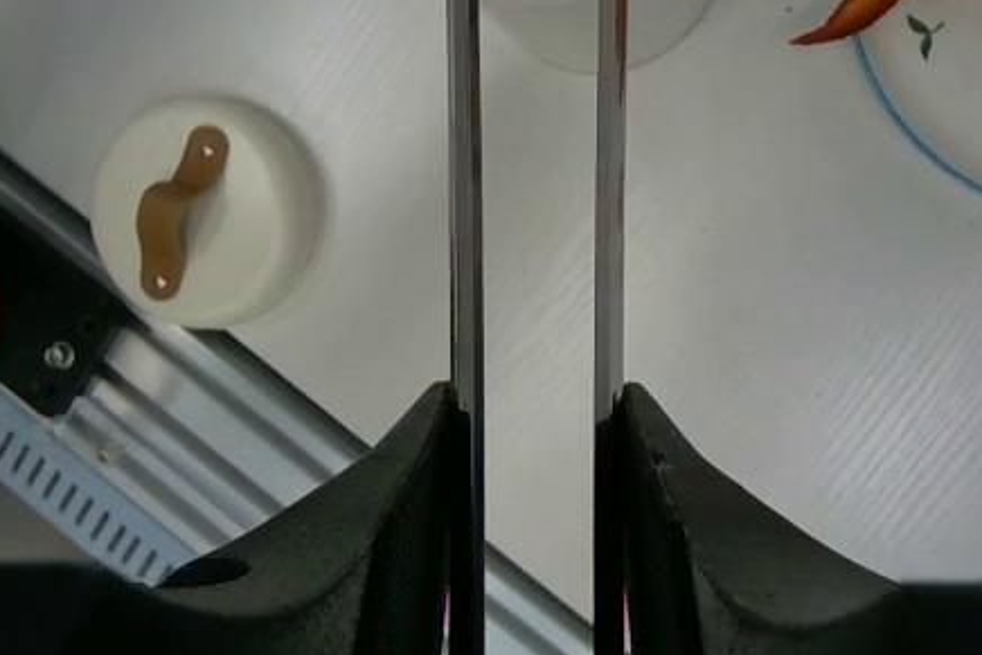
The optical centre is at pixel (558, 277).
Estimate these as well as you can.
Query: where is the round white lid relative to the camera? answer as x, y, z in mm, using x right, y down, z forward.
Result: (-138, -24, 389)
